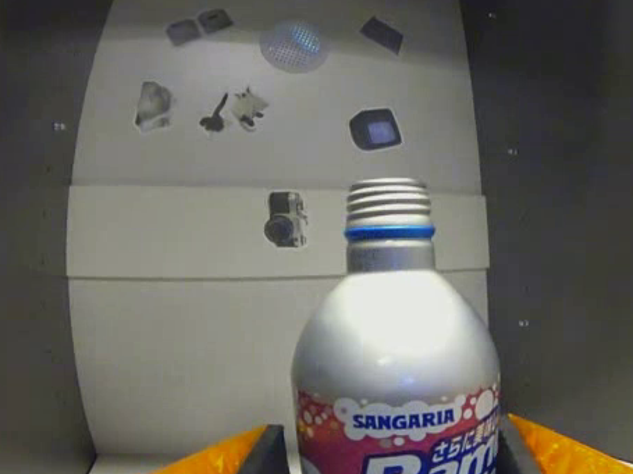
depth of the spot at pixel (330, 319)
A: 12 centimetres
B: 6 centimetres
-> A
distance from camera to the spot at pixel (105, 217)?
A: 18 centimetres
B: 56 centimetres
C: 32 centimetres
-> C
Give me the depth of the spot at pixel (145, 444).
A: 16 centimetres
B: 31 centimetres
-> B
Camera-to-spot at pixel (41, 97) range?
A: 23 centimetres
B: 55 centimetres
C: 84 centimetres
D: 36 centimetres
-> A
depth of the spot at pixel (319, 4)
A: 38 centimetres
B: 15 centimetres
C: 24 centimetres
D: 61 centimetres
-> A
